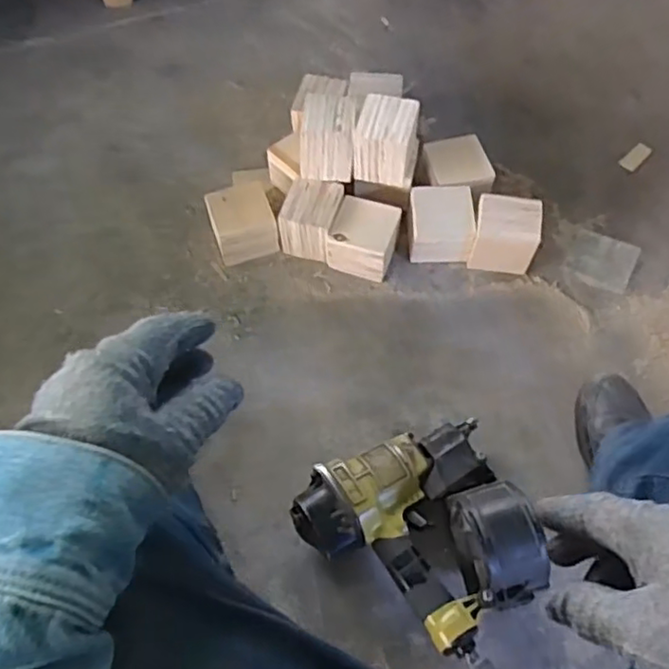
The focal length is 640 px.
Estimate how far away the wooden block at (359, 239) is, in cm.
103.4
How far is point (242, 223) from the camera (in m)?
1.010
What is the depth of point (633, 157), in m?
1.135
